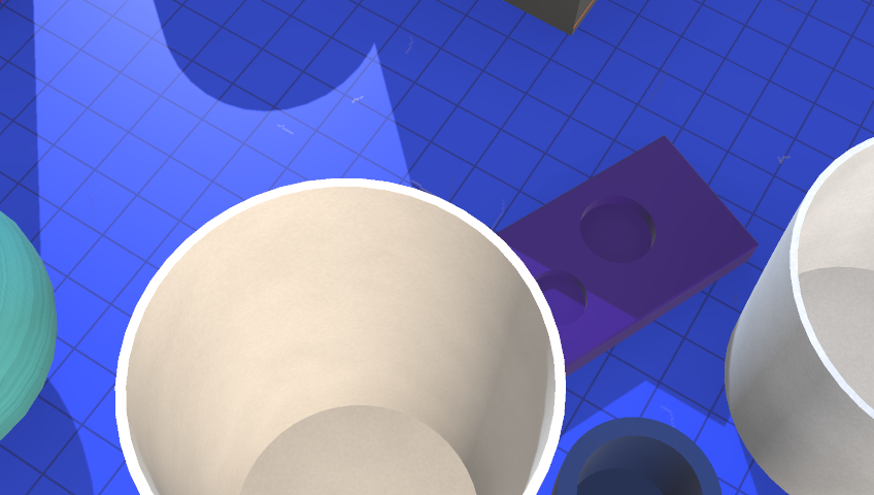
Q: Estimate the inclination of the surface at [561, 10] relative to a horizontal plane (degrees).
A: 90
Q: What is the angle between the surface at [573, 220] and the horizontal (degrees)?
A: 0
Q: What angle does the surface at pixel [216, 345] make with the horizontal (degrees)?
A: 89
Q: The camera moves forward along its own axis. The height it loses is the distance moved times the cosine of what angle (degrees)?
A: 26
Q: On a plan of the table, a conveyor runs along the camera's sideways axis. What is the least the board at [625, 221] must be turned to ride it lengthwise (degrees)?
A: 34
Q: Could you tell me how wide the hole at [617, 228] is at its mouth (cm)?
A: 2.0
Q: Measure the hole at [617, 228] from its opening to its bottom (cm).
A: 0.5
